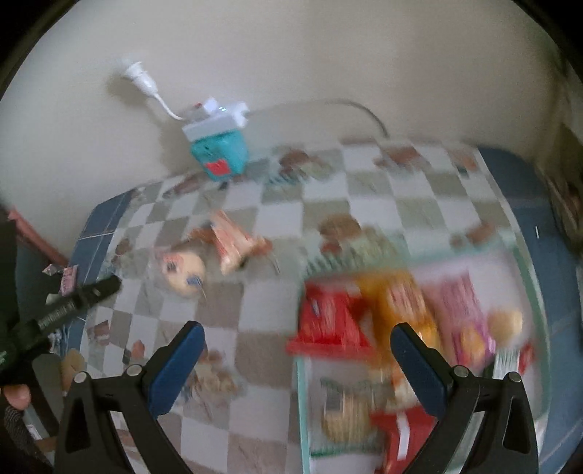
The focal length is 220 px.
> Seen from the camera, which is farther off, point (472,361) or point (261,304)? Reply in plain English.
Of point (472,361) and point (261,304), the one with the larger depth is point (261,304).
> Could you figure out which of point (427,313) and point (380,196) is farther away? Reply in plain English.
Of point (427,313) and point (380,196), the one with the larger depth is point (380,196).
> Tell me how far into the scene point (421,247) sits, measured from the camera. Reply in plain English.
From where the picture was taken, point (421,247) is about 245 millimeters away.
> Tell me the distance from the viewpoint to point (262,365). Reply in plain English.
Point (262,365) sits 219 millimeters from the camera.
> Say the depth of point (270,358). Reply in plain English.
Point (270,358) sits 221 millimeters from the camera.
